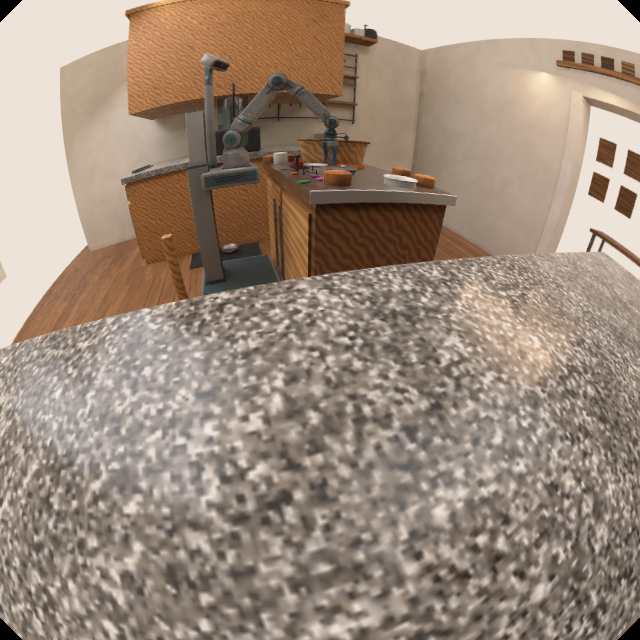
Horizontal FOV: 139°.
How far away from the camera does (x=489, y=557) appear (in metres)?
0.069

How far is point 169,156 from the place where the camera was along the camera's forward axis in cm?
249.7

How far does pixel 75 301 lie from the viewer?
179.0cm

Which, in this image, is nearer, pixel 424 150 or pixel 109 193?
pixel 109 193

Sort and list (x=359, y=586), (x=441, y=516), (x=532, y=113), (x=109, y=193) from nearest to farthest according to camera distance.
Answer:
1. (x=359, y=586)
2. (x=441, y=516)
3. (x=532, y=113)
4. (x=109, y=193)

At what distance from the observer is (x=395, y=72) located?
99.92 inches

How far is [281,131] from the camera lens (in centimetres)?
280.1

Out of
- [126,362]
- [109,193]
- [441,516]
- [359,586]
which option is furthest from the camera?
[109,193]

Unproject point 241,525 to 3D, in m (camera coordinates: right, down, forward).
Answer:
(-0.035, 0.092, 0.090)

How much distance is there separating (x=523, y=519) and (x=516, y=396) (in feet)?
0.287

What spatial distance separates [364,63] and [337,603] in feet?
14.393

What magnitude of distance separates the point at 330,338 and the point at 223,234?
2587mm

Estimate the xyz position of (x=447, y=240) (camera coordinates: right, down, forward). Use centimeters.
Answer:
(160.4, -100.0, 294.7)

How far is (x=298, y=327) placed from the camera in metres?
0.195

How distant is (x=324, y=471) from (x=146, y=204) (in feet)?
8.847

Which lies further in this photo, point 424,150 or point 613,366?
point 424,150

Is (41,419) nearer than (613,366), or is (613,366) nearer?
(41,419)

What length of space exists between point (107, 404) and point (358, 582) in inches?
6.94

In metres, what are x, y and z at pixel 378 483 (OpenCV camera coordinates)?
(0.028, 0.079, 0.108)

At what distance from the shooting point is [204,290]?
1.464 metres

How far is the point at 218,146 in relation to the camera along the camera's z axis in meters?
1.948

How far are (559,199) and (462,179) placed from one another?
4.730ft

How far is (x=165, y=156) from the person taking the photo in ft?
8.118
